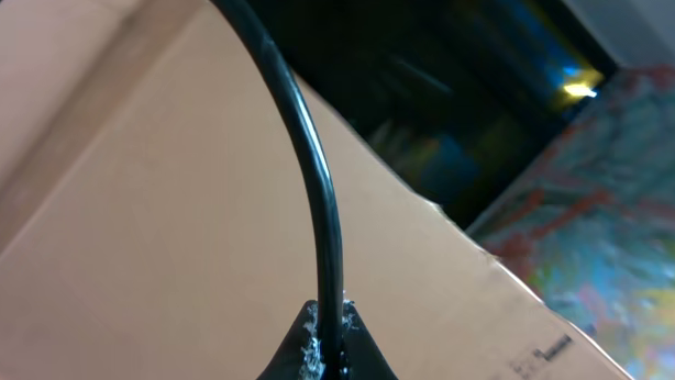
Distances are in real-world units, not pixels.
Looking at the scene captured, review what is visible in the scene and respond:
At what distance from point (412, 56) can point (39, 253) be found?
1874 millimetres

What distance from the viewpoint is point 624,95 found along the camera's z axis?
70.08 inches

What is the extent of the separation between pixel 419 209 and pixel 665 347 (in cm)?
110.1

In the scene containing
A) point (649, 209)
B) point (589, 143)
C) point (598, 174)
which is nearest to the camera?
point (649, 209)

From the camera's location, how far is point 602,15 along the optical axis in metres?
1.806

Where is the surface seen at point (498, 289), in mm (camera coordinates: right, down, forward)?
(308, 191, 683)

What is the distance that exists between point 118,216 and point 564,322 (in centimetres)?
86.7

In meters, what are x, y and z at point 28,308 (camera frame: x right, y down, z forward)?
(-0.555, 0.212, 0.628)

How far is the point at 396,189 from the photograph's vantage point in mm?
637

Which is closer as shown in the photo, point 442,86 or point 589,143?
point 589,143

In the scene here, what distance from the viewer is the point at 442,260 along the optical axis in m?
0.664

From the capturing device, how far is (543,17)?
1967 mm

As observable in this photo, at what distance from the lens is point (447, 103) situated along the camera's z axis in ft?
6.681

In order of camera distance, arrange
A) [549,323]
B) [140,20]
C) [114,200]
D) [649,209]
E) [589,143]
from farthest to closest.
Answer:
[589,143]
[649,209]
[549,323]
[114,200]
[140,20]

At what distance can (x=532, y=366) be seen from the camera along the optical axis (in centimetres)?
71.5

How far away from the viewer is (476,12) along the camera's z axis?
1.958 m

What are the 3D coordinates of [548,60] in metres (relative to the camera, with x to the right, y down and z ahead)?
(1.181, -0.724, 2.002)

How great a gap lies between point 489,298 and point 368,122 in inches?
58.69

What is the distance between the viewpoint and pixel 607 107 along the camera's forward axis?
1.824 m

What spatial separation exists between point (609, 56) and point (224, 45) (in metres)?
2.198

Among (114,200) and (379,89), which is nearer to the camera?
(114,200)

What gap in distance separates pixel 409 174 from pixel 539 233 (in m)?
0.736

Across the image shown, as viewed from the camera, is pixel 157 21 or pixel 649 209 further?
pixel 649 209
